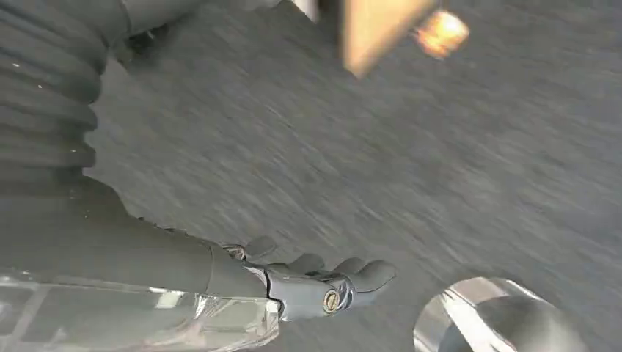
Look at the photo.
What is the Euclidean distance between the point at (x=483, y=261) and the point at (x=438, y=171)?
1) 9 centimetres 2) 14 centimetres 3) 22 centimetres 4) 34 centimetres
=> 3
How far does the point at (x=420, y=189) lie from the point of view of this shot?
1) 68 centimetres 2) 167 centimetres 3) 262 centimetres 4) 106 centimetres
=> 1
Camera-to-point at (x=338, y=246) range?
1) 635 centimetres 2) 145 centimetres 3) 70 centimetres 4) 304 centimetres
=> 3
i need the depth for the point at (x=483, y=261)
1) 68 centimetres 2) 110 centimetres
=> 1
Estimate depth: the point at (x=438, y=171).
1) 46 centimetres 2) 67 centimetres
=> 2
